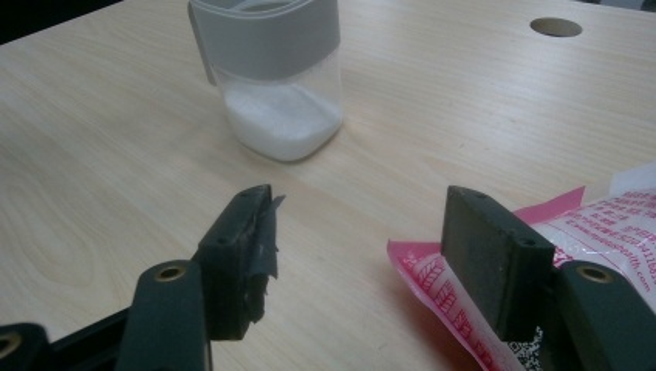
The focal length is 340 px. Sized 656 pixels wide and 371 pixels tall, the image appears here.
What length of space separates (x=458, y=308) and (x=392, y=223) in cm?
7.1

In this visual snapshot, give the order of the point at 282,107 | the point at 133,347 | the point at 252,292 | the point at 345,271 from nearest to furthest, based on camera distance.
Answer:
the point at 133,347
the point at 252,292
the point at 345,271
the point at 282,107

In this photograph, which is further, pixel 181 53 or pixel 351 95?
pixel 181 53

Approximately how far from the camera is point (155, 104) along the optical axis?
0.31 m

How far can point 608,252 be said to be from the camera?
0.12m

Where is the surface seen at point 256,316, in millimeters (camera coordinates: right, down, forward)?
(-17, 31, 80)

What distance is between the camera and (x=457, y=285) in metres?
0.14

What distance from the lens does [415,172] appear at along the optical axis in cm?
22.9

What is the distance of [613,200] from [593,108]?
0.510ft

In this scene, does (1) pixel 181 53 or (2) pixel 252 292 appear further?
(1) pixel 181 53

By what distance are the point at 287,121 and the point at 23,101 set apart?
0.977 ft

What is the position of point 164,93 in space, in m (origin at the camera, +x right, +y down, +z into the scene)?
(-0.155, -0.088, 0.319)

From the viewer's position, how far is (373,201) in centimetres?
21.4

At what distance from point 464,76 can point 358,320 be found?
0.800 feet

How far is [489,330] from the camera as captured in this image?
0.413 ft

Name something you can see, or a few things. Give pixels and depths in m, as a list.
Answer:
- pink bag (611,224): 0.131 m

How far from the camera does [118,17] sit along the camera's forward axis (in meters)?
0.46

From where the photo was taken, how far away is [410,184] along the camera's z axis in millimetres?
222
